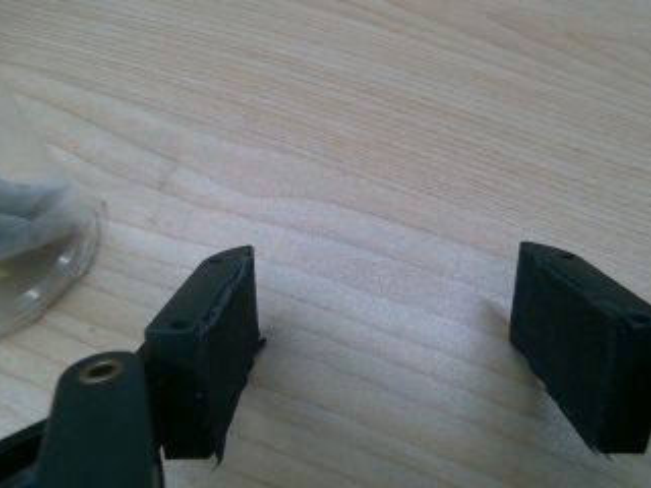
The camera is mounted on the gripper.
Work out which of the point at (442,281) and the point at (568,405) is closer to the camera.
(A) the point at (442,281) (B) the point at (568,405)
(B)
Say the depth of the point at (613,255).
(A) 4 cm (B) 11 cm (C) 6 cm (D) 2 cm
(B)
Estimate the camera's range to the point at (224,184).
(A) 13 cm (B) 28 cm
(A)
